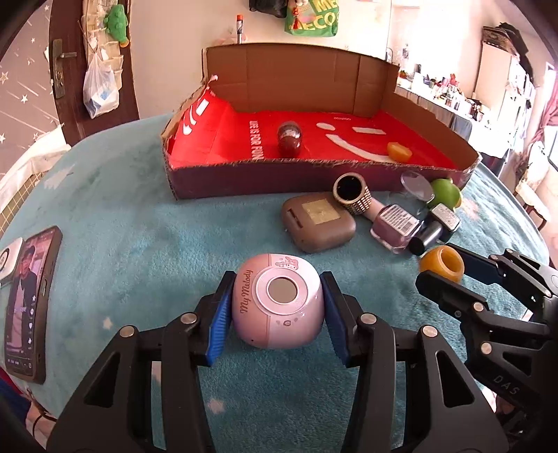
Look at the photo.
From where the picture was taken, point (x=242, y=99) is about 34.7 cm away.
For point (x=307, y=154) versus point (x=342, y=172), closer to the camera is point (x=342, y=172).
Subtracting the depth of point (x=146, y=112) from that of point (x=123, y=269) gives -101.9 cm.
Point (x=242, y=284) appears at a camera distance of 10.0 cm.
